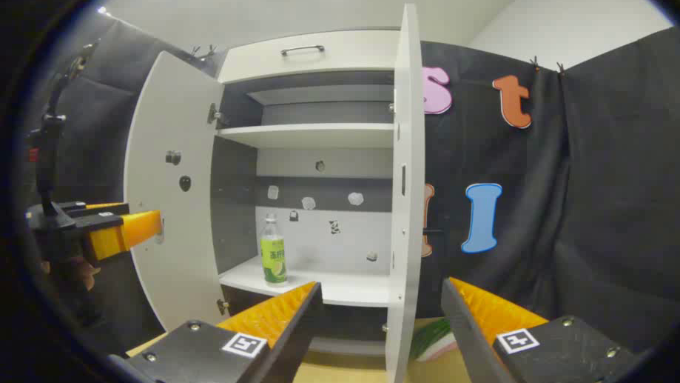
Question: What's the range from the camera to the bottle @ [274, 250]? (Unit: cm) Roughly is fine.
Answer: That's 59 centimetres.

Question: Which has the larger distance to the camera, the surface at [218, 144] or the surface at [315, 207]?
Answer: The surface at [315, 207].

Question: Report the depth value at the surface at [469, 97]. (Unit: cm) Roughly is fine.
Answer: Looks like 76 centimetres.

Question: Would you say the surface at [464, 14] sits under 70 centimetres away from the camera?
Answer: No.

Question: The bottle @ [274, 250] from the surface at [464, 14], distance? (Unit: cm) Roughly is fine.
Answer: That's roughly 257 centimetres.

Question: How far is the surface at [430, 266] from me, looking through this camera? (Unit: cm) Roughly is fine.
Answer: The depth is 84 centimetres.

